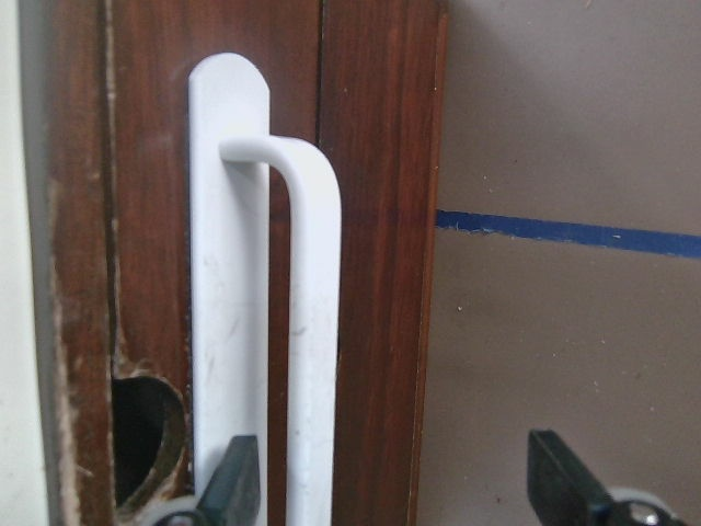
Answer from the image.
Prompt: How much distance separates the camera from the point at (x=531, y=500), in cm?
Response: 14.8

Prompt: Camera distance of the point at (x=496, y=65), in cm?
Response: 25.7

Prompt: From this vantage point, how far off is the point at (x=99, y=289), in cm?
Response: 11.6

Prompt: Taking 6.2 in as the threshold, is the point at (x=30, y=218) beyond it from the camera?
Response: no

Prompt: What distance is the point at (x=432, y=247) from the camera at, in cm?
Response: 28.1

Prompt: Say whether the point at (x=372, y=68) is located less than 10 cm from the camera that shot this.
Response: no

